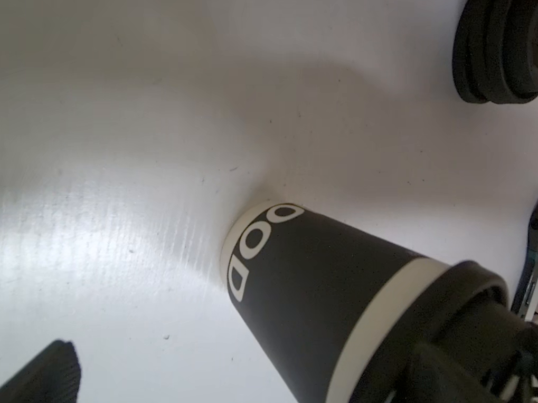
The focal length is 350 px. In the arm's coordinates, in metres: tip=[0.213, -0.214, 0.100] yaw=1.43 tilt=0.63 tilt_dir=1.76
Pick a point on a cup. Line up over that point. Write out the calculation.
Cup: at (309, 303)
Spot straight below the gripper: (137, 236)
Error right in the image ~ 0.043 m
Error up in the image ~ -0.012 m
Image right, in the arm's axes = (cos(yaw), sin(yaw)) = (cos(1.43), sin(1.43)) = (0.140, 0.990)
Image up, in the arm's axes = (-sin(yaw), cos(yaw)) = (-0.990, 0.140)
Move = error right * image right + error up * image up = 0.043 * (0.140, 0.990) + (-0.012) * (-0.990, 0.140) = (0.018, 0.041) m
New position = tip + move = (0.213, -0.214) + (0.018, 0.041) = (0.231, -0.173) m
Length of the move = sqrt(0.018**2 + 0.041**2) = 0.045 m
Lined up before the move (within 0.02 m)? 0.045 >= 0.02, so no
